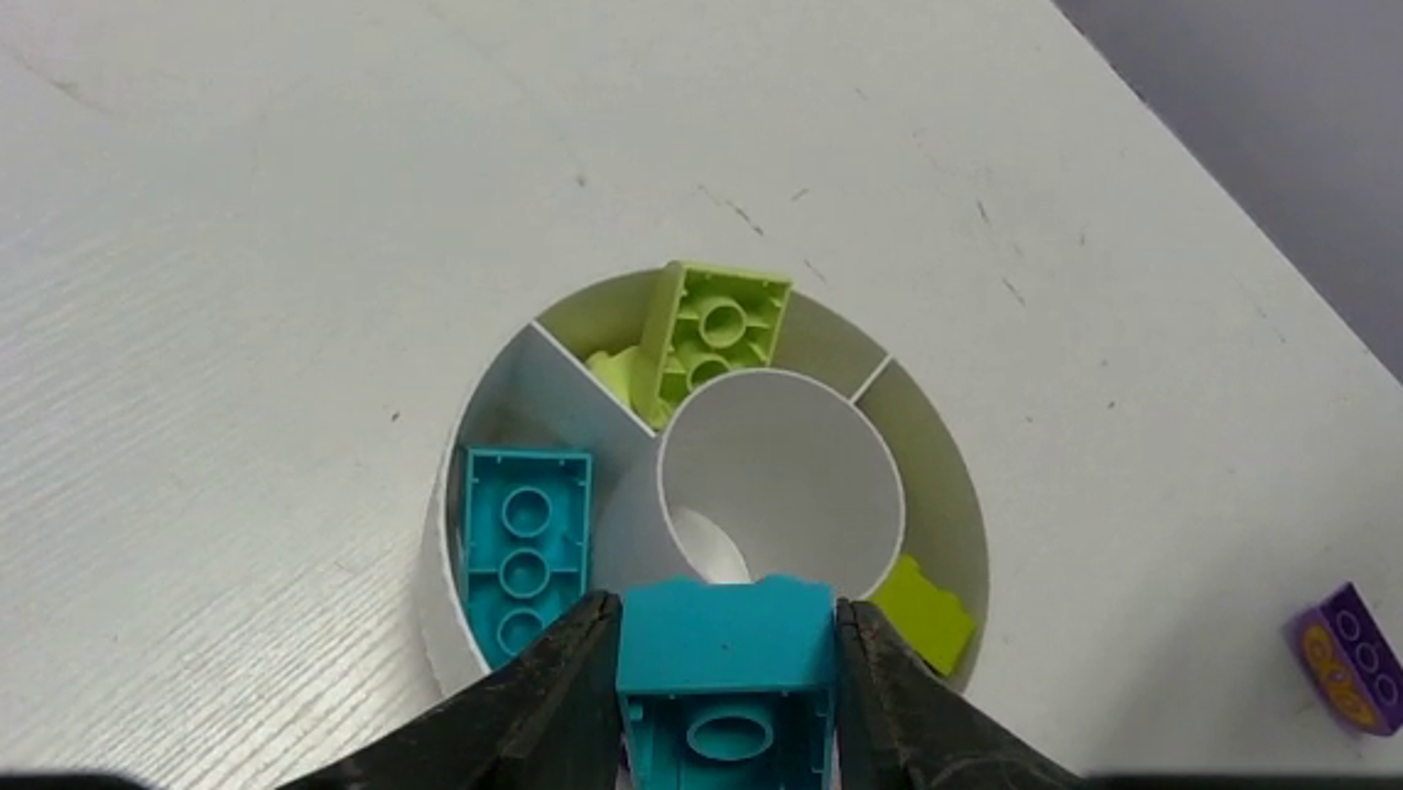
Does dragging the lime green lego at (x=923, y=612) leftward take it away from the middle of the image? no
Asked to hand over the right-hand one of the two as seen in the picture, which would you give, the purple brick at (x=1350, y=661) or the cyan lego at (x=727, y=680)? the purple brick
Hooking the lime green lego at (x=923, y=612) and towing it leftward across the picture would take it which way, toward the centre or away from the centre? toward the centre
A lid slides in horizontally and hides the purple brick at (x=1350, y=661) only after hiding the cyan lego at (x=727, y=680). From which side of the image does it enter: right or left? left
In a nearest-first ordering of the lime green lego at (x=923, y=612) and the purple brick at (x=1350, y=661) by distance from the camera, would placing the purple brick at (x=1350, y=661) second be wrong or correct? correct
